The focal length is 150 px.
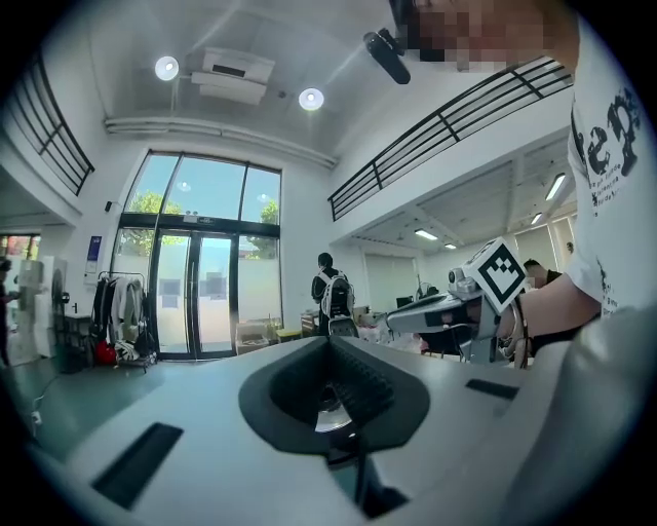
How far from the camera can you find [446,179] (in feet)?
6.736

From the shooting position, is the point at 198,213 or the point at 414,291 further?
the point at 414,291

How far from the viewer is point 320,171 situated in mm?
5031

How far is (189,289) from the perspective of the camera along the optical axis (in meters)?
2.612

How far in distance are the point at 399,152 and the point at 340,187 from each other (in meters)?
1.949

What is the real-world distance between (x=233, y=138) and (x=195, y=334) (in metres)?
5.092

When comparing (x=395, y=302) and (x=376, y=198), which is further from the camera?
(x=395, y=302)

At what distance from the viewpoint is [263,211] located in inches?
157.19

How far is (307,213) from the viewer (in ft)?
14.567

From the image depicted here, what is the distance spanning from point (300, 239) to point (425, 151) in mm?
3584

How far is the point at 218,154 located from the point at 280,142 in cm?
185.4

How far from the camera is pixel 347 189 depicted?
4.347 meters

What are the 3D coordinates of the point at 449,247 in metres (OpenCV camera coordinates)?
(5.355, -0.667, 5.891)

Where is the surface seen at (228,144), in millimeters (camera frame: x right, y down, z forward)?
(-2832, -3322, 3286)

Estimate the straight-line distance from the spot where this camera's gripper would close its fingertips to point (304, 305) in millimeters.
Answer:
3947

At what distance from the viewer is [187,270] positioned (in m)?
2.656

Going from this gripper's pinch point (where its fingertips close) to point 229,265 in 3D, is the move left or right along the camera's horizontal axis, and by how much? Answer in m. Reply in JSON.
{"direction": "left", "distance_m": 2.284}

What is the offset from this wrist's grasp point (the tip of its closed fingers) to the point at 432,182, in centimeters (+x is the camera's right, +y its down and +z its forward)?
(181.4, -145.6, 214.2)

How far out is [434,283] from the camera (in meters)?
6.983

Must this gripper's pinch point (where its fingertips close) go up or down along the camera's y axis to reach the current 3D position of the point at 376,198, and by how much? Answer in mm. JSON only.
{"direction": "up", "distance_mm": 1494}

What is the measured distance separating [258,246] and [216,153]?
3.063 metres

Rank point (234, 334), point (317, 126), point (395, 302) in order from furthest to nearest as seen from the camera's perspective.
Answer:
point (395, 302) > point (317, 126) > point (234, 334)

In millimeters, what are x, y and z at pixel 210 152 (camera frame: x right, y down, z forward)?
(-3323, -3089, 3190)

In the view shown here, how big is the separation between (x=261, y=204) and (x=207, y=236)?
1.668m

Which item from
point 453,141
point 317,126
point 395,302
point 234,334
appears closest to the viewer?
point 453,141

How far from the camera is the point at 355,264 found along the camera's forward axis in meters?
5.014

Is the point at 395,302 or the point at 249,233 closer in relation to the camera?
the point at 249,233
